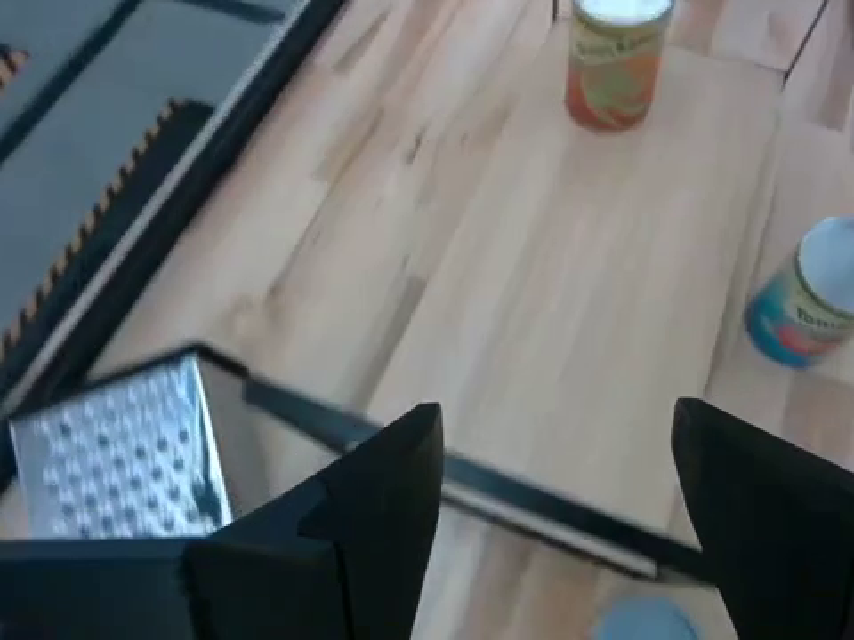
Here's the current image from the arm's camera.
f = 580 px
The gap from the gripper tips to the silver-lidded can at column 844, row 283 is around twelve inches.
